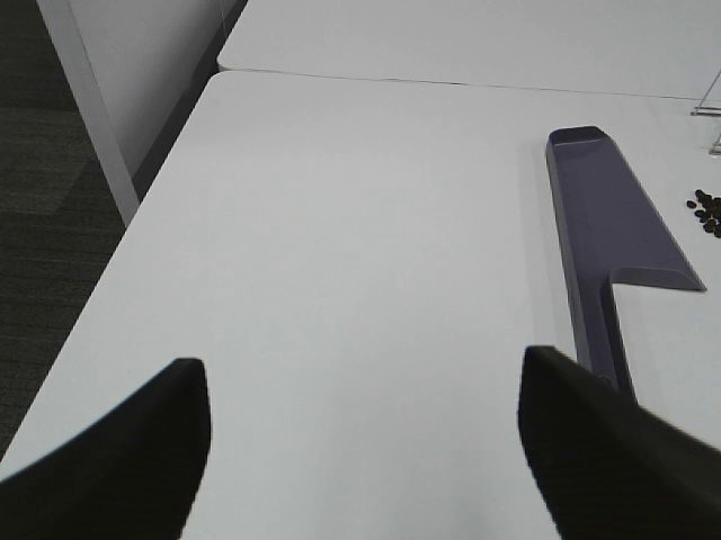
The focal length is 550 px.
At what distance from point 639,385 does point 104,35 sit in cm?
58.1

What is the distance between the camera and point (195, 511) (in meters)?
0.344

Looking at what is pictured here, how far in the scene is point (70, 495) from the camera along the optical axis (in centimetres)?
7.0

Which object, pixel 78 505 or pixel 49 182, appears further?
pixel 49 182

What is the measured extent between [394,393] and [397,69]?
0.431 m

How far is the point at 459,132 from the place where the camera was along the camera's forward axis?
59.9 centimetres

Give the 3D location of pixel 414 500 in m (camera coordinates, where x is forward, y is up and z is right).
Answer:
(0.349, -0.159, 0.035)

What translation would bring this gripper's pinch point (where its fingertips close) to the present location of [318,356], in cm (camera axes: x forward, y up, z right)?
(29.6, -5.1, -3.0)

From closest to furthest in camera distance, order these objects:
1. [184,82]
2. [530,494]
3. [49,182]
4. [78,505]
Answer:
[78,505] → [530,494] → [184,82] → [49,182]

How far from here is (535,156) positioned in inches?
22.54

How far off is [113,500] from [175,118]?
71.7 centimetres

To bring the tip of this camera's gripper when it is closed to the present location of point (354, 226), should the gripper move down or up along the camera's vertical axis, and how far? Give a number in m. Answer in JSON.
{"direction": "up", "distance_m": 0.049}

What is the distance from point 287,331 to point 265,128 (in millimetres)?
263

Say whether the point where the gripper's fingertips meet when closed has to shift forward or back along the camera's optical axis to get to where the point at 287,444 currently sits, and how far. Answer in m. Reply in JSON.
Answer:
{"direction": "forward", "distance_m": 0.251}

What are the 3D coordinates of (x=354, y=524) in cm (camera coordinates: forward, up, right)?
(33.9, -16.9, -0.3)

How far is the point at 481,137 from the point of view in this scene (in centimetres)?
59.3

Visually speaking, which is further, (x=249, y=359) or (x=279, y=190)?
(x=279, y=190)

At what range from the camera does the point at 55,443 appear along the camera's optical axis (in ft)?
1.223

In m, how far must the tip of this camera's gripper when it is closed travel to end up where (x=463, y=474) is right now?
0.274

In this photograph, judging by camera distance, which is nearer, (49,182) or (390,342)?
(390,342)

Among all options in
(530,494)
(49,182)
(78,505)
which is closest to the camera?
(78,505)

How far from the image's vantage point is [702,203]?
1.730 ft

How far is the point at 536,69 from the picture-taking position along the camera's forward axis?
68.3cm

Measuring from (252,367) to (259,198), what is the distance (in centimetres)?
18.1

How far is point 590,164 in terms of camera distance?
56.1 centimetres

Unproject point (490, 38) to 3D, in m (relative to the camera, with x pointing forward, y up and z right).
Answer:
(0.730, 0.270, 0.172)

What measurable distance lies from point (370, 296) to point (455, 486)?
0.158m
